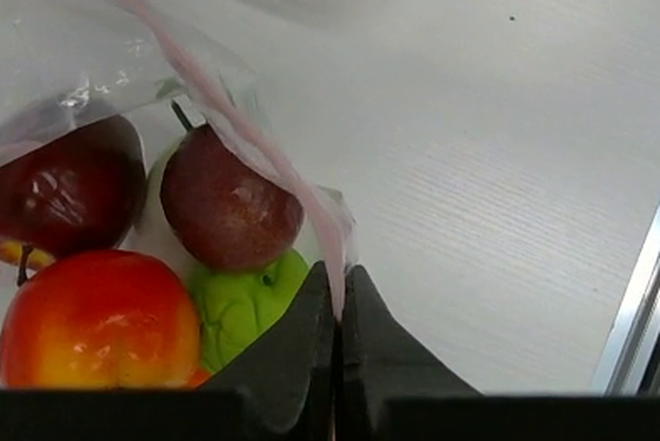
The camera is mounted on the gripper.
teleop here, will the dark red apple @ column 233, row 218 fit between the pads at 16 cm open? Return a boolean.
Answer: True
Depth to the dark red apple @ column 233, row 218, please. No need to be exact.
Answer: I'd say 28 cm.
